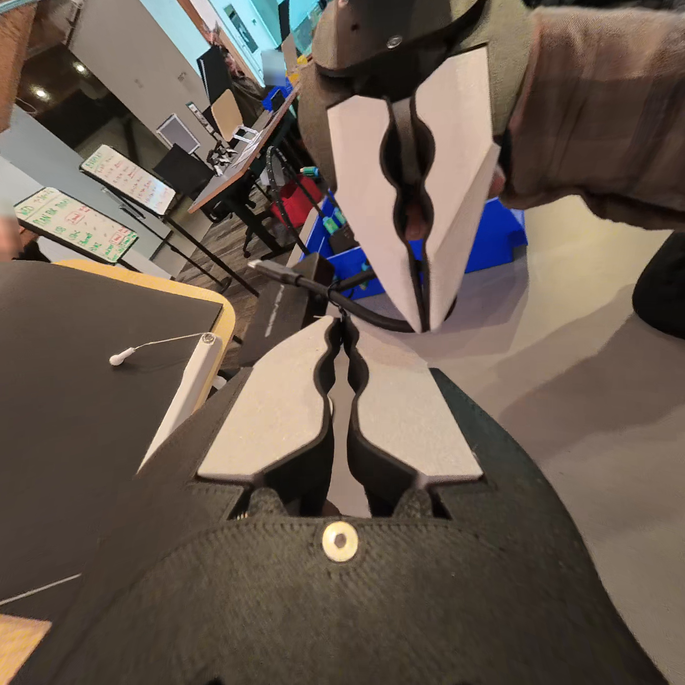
depth to the spot at pixel [312, 71] - 0.13 meters.
range the spot at pixel [147, 434] to the spot at pixel [481, 176] - 0.31 meters.
the spot at pixel [528, 449] depth (from camera) - 0.25 meters.
the spot at pixel [547, 245] distance from viewpoint - 0.33 meters.
line length the spot at pixel [312, 71] to the spot at pixel [253, 146] - 2.55 meters.
